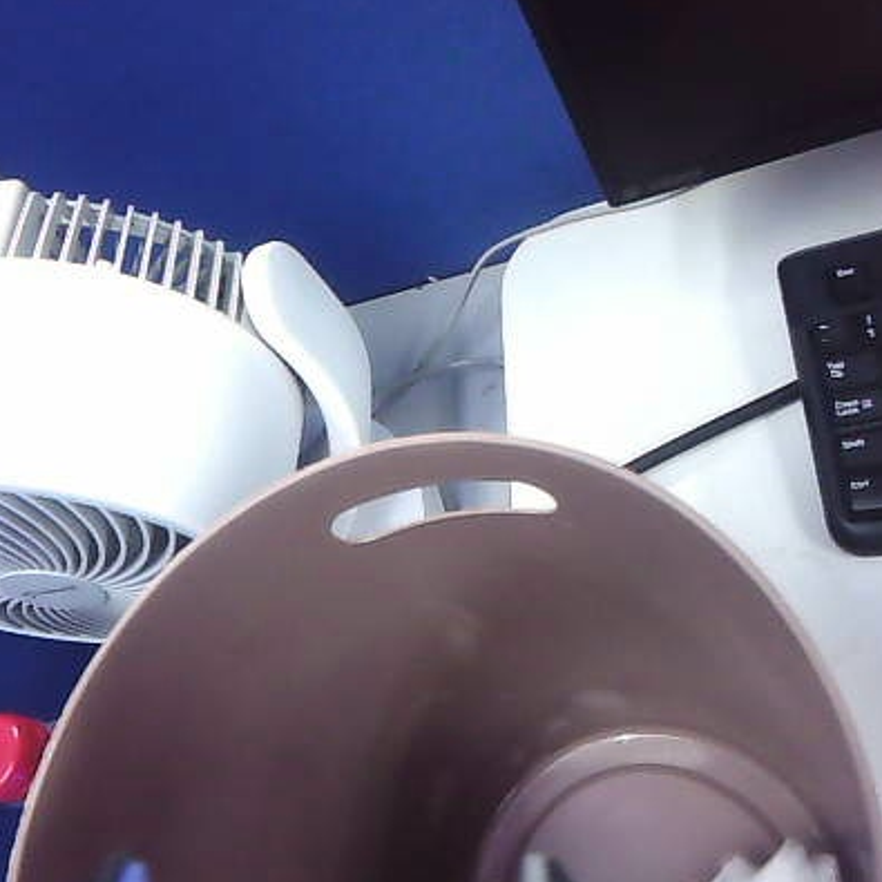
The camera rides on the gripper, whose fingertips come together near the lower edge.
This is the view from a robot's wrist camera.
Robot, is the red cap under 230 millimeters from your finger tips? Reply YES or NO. NO
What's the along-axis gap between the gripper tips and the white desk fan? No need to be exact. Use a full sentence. In the gripper's forward direction, the gap from the tips to the white desk fan measures 271 millimeters.
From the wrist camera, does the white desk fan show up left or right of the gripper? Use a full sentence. The side of the gripper that the white desk fan is on is the left.
